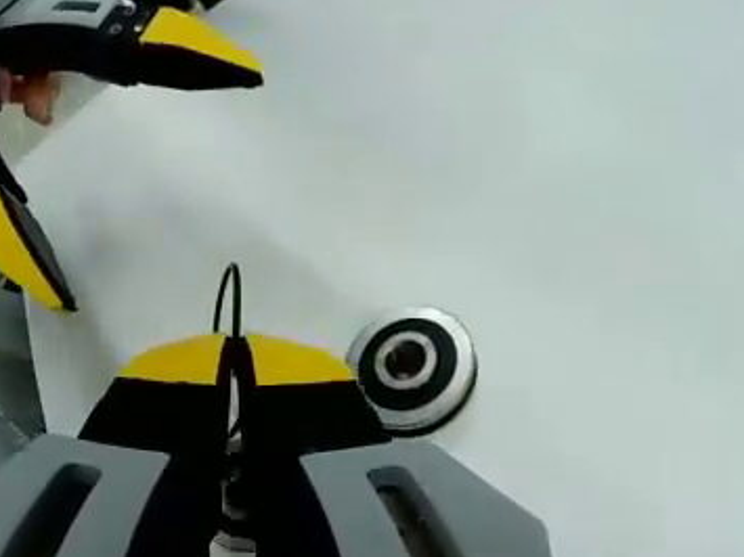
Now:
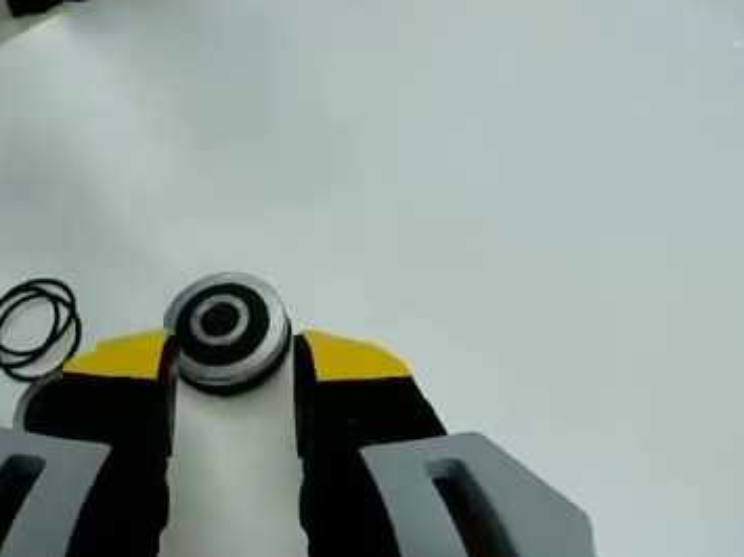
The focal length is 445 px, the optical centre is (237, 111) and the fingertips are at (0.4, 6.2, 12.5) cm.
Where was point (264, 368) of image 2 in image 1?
[454, 405]
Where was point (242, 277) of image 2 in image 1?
[420, 309]
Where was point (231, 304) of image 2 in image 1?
[415, 341]
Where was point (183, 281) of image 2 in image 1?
[359, 320]
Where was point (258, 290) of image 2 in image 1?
[440, 321]
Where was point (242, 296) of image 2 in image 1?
[425, 331]
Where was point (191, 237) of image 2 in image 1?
[354, 261]
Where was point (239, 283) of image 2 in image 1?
[419, 317]
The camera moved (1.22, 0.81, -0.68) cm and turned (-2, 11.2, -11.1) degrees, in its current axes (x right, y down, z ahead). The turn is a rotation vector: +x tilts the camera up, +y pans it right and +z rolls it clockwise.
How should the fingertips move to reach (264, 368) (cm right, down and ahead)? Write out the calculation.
Match in image 1: (454, 405)
Lens distortion: too large to triangulate
Depth by eye ≈ 12.1 cm
Right of the camera ≈ 0.8 cm
Down from the camera ≈ 8.0 cm
Offset = (right, down, depth) - fingertips = (0.8, 8.0, 12.1) - (0.4, 6.2, 12.5) = (0.4, 1.8, -0.4) cm
Is that point where the fingertips would close? maybe
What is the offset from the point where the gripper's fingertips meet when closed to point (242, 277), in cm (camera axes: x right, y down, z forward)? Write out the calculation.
Match in image 1: (420, 309)
Lens distortion: too large to triangulate
Depth by eye ≈ 14.2 cm
Right of the camera ≈ 0.2 cm
Down from the camera ≈ 5.6 cm
Offset = (right, down, depth) - fingertips = (0.2, 5.6, 14.2) - (0.4, 6.2, 12.5) = (-0.2, -0.6, 1.7) cm
Is that point where the fingertips would close? no
